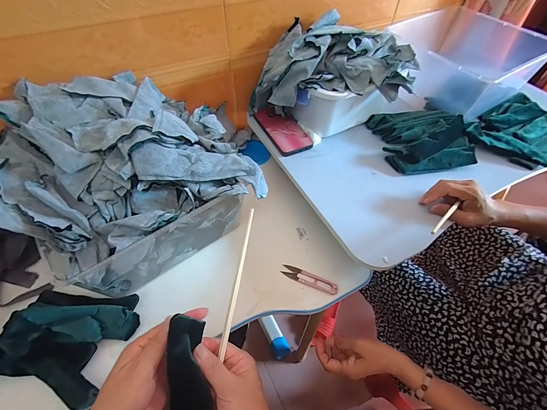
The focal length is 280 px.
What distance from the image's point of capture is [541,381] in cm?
36.3

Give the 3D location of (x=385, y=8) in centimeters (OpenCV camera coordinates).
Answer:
(29.1, -51.0, 71.7)

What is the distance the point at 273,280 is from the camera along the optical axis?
483 millimetres

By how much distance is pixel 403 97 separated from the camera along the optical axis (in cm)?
74.3

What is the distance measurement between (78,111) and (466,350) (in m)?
0.799

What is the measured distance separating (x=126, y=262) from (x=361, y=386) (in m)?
0.962

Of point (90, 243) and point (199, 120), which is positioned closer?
point (90, 243)

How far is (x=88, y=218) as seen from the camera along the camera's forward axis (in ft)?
1.328

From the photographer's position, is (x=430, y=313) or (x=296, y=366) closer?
(x=430, y=313)

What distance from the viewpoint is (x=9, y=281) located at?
48.2cm

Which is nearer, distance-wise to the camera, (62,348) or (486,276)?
(62,348)

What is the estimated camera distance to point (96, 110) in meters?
0.419

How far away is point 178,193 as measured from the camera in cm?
44.3

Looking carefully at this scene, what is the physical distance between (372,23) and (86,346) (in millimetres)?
922

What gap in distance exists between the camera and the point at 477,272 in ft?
2.217

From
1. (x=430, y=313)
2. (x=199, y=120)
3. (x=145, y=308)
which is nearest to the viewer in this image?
(x=145, y=308)

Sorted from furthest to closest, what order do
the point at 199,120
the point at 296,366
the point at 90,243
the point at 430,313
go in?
the point at 296,366 > the point at 430,313 > the point at 199,120 > the point at 90,243

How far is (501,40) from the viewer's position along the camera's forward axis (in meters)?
0.862

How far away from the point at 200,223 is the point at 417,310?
51.4cm

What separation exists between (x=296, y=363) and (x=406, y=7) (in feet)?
3.792

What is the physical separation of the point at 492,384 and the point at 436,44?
37.54 inches

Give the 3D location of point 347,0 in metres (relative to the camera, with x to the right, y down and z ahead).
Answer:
(0.172, -0.475, 0.640)

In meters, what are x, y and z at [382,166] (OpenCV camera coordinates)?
(0.231, -0.083, 0.586)
